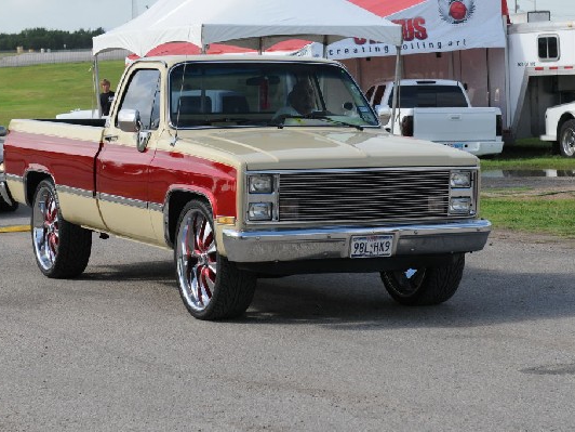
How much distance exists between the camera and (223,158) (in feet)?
30.5

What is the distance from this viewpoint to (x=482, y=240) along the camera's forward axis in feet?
31.8

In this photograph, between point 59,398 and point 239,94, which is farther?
point 239,94

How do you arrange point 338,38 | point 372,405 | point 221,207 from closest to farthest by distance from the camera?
point 372,405, point 221,207, point 338,38

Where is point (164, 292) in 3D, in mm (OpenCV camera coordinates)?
(-970, 607, 11266)

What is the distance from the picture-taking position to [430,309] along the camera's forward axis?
33.6 ft

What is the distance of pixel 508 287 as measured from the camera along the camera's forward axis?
1133 centimetres

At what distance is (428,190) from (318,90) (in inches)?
71.9

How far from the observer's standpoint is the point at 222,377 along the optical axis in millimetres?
7775

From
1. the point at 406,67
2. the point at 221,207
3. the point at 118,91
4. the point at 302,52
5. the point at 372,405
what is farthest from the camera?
the point at 406,67

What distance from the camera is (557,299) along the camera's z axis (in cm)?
1063

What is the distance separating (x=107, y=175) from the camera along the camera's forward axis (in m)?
11.0

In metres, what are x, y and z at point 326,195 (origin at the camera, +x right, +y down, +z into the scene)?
(0.26, -0.13, 9.30)

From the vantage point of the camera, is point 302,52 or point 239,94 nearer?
point 239,94

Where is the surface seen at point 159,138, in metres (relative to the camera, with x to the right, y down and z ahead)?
(-0.94, -0.57, 10.45)

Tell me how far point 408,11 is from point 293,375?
2188 cm

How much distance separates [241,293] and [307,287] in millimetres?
2112

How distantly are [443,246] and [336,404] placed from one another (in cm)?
273

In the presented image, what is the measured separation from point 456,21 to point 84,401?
76.8 ft

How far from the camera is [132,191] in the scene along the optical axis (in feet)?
34.7

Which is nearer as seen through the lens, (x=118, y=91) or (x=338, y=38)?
(x=118, y=91)

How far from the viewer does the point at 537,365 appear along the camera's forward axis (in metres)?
8.00

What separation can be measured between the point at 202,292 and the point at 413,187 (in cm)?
162
